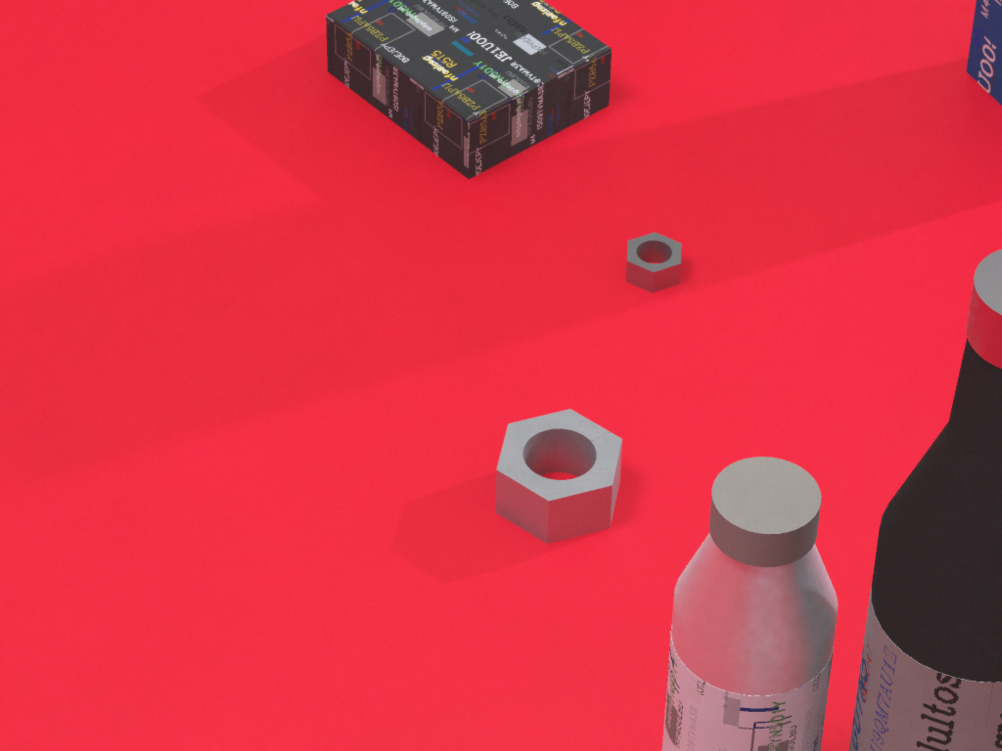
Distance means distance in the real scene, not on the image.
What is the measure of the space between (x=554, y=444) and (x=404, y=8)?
0.229 metres

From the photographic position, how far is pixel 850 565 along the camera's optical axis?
3.469 ft

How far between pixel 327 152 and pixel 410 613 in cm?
23.8

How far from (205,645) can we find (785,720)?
8.20 inches

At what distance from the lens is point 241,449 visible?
43.04 inches

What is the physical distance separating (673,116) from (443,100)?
3.78 inches

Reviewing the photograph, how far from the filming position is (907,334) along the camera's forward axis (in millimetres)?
1141

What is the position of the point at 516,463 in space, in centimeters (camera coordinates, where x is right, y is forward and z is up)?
(0.5, 106.1, -2.9)

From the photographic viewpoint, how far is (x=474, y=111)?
1.184 metres

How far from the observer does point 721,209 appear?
1.190m

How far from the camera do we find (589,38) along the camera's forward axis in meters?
1.217

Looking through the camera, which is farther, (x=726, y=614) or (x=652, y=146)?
(x=652, y=146)

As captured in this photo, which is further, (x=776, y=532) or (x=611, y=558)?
(x=611, y=558)

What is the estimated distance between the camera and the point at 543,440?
107.5cm

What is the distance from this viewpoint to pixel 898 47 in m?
1.264

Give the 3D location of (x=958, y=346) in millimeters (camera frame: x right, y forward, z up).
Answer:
(161, 1137, 10)

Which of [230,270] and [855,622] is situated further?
[230,270]
